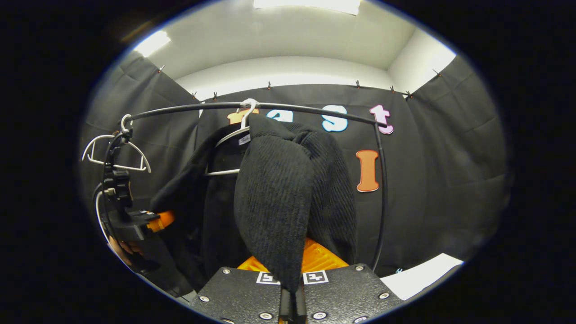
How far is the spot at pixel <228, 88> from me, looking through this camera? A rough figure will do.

1322 millimeters.

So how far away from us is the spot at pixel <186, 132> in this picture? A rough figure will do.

1008 millimeters, roughly.

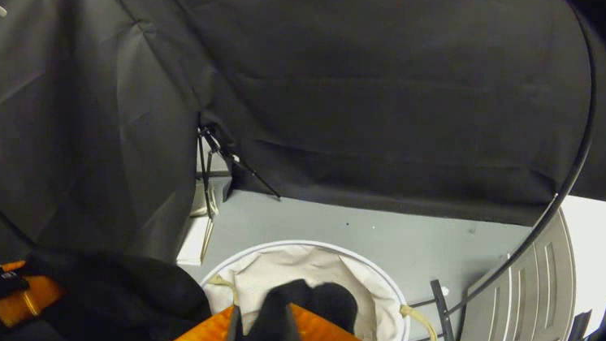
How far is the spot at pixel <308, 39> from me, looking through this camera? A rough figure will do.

659 millimeters.

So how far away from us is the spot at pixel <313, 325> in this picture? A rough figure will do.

116 millimeters, roughly.

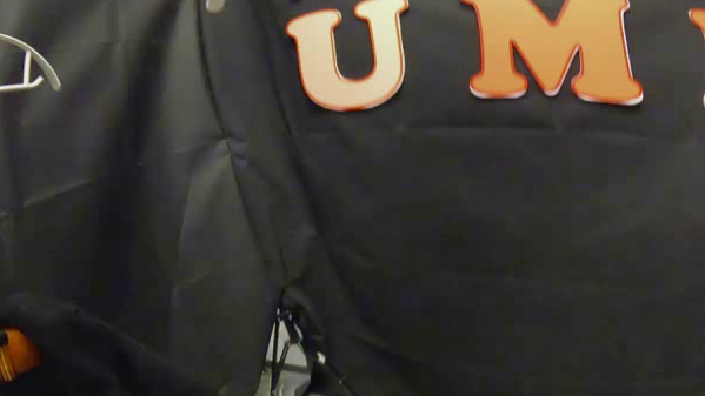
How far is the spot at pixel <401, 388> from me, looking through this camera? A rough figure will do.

910 millimeters.

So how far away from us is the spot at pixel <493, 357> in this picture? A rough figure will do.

764 millimeters, roughly.

